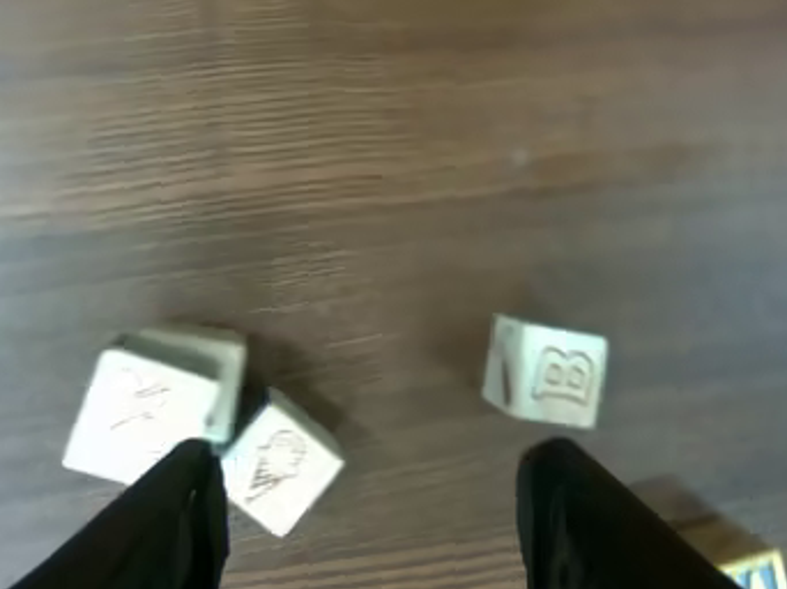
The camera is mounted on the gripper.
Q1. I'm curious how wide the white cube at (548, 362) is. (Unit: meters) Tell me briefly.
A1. The white cube at (548, 362) is roughly 0.039m across.

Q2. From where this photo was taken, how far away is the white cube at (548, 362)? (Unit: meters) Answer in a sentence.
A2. The distance from the camera to the white cube at (548, 362) comes out to 0.239m.

